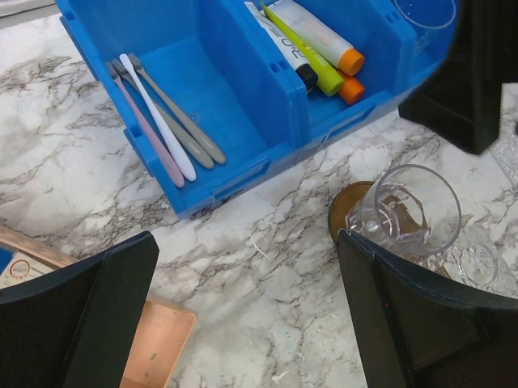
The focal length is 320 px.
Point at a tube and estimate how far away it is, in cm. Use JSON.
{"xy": [332, 46], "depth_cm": 39.3}
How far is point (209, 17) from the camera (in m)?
0.362
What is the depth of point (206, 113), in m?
0.399
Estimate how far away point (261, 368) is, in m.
0.330
